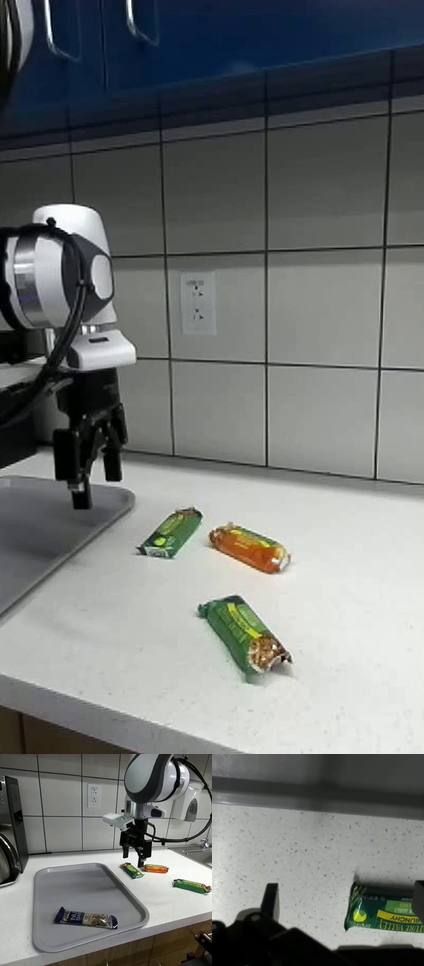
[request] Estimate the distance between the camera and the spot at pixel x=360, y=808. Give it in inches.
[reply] 8.6 inches
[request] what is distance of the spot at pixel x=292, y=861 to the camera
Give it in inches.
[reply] 9.9 inches
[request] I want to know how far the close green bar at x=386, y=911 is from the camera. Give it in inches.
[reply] 10.1 inches
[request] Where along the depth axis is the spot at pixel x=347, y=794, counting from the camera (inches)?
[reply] 8.8 inches
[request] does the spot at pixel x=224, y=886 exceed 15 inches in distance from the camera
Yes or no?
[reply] No
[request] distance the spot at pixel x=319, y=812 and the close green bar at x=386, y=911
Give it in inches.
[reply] 4.7 inches
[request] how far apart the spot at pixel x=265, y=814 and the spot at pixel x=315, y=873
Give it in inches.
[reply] 3.1 inches
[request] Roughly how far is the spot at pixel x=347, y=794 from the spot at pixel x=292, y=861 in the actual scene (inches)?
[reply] 3.3 inches
